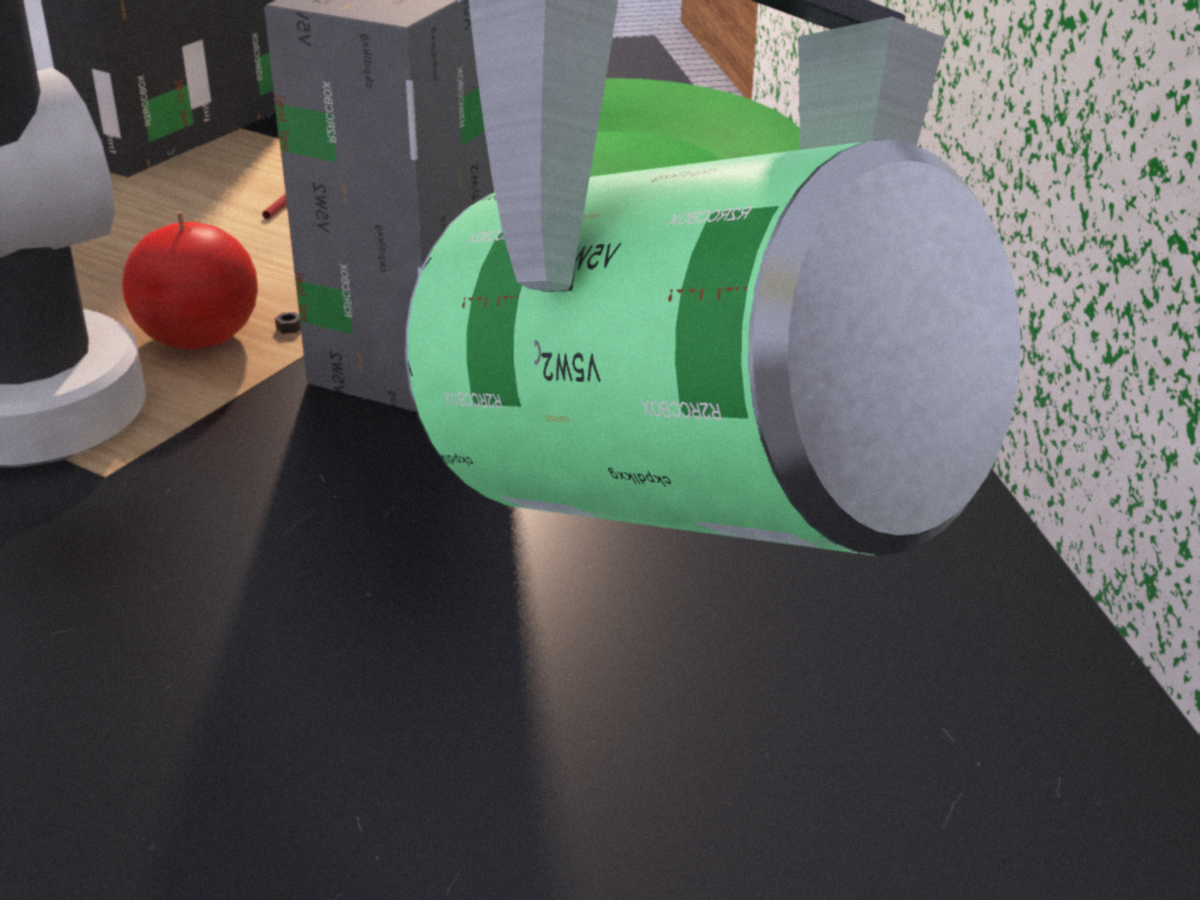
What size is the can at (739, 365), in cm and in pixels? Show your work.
True size ~ 12.5 cm
Edge pixels: (415, 407), (1019, 329)
Apparent size = sqrt((1019 - 415)**2 + (407 - 329)**2) = 609 px
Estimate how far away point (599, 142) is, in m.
1.065
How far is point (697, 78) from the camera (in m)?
3.157
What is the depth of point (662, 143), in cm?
106.4
